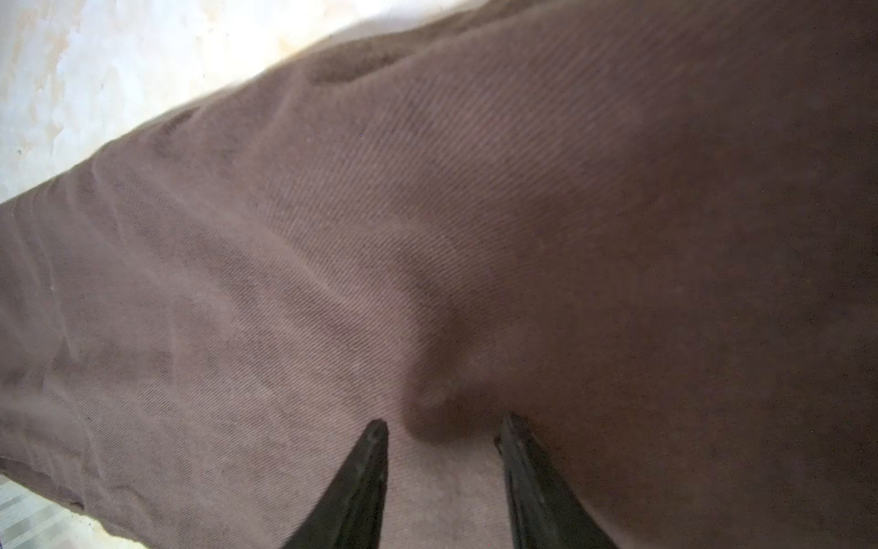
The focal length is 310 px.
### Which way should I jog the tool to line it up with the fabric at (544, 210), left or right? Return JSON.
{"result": "right"}

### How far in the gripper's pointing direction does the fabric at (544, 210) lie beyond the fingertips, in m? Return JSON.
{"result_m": 0.017}

